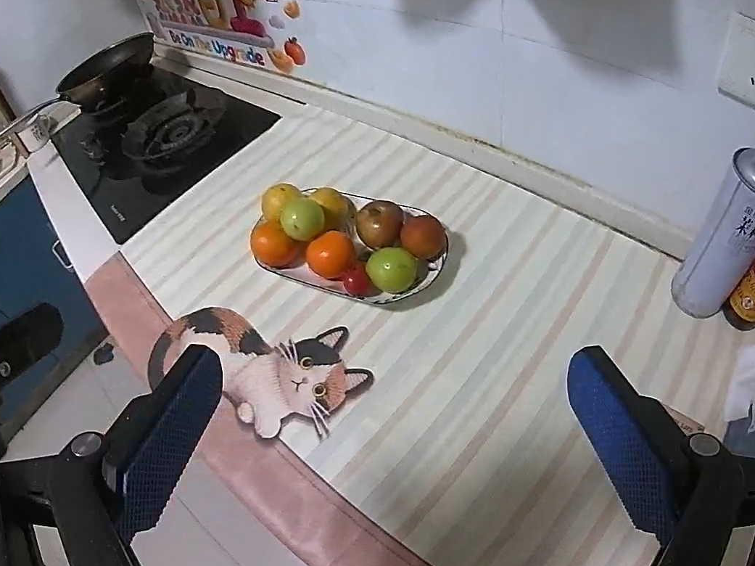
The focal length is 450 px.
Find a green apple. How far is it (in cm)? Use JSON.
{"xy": [389, 267], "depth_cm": 51.2}
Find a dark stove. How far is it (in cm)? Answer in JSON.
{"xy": [135, 152], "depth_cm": 78.6}
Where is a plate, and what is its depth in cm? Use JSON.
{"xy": [430, 270], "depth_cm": 54.5}
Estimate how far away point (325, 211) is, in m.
0.589
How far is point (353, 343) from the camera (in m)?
0.510
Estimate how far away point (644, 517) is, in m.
0.068
